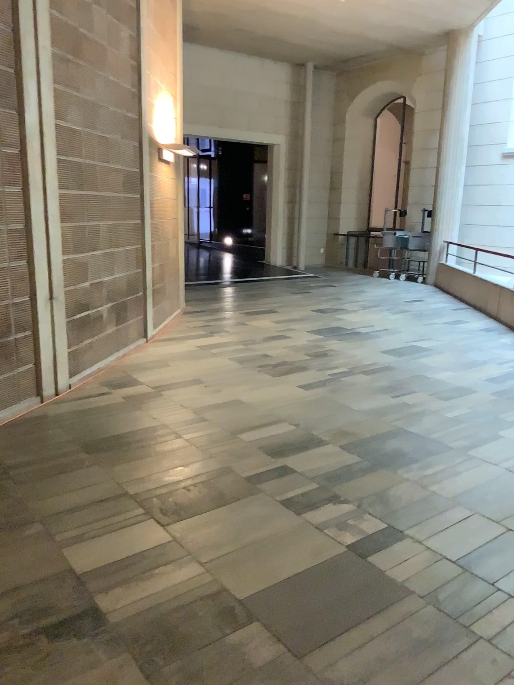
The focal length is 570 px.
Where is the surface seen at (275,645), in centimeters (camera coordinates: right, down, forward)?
(6, 106, 199)

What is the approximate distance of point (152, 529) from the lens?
2664mm

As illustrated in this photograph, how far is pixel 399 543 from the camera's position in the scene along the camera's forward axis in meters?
2.61

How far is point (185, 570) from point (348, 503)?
0.97 meters

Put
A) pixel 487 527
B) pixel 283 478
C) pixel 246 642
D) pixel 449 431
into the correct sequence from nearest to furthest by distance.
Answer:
pixel 246 642 < pixel 487 527 < pixel 283 478 < pixel 449 431

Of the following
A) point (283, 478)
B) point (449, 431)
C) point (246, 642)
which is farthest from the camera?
point (449, 431)

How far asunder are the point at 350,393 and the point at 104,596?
2884 millimetres

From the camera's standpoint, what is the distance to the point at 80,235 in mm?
4719

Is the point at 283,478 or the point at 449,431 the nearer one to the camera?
the point at 283,478

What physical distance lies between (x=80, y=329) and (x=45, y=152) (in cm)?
145

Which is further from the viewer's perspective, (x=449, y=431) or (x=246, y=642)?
(x=449, y=431)

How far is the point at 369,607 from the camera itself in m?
2.18

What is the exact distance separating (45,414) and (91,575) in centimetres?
201

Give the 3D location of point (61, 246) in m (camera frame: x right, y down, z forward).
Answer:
(-1.51, -0.73, 4.38)

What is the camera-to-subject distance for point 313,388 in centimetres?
480

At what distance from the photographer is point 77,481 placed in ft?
10.2

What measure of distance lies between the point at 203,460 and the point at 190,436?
382 millimetres

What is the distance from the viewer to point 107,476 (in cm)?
318

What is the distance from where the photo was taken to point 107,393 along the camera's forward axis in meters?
4.59

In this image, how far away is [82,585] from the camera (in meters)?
2.28

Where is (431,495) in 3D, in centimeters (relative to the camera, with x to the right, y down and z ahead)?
(93, 83, 305)

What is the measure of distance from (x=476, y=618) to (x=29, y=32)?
428 cm
